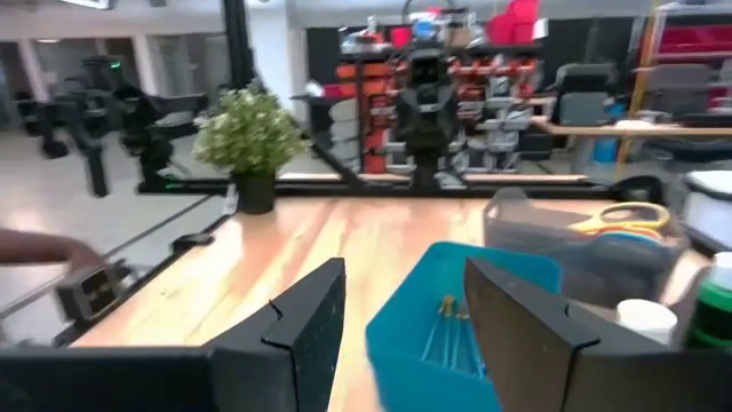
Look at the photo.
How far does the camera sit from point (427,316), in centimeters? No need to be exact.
Maybe 37 cm.
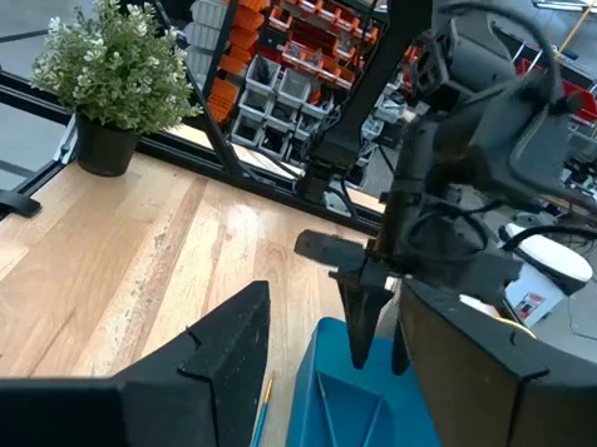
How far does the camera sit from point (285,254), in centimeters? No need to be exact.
Maybe 59 cm.
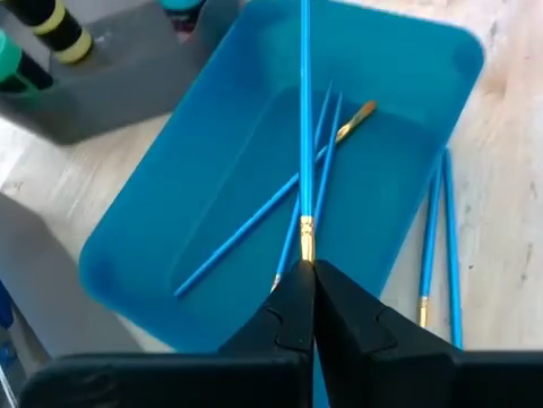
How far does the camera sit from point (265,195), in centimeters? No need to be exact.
Maybe 23 cm.
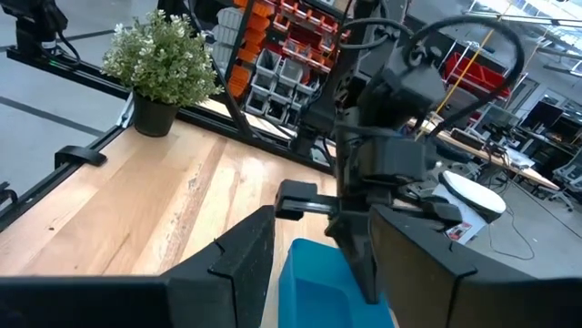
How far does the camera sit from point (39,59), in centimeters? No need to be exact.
Maybe 60 cm.
